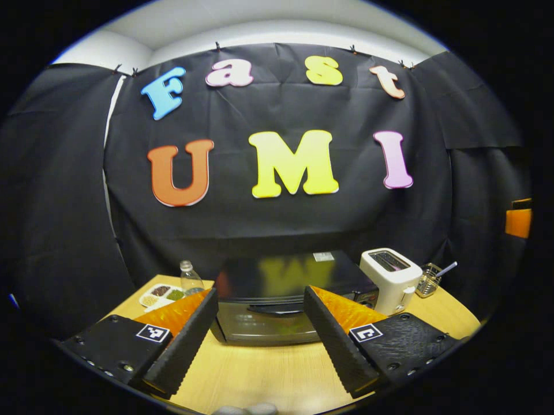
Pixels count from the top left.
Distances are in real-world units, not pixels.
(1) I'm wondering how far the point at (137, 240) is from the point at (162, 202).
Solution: about 10.2 inches
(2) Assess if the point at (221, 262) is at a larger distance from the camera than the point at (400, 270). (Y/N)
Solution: Y
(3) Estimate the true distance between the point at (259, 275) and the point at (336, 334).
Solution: about 12.1 inches
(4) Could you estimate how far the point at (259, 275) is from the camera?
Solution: about 14.1 inches
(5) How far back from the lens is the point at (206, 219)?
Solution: about 26.4 inches
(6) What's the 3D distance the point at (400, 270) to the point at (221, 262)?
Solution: about 24.6 inches
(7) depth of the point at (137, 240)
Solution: about 25.9 inches
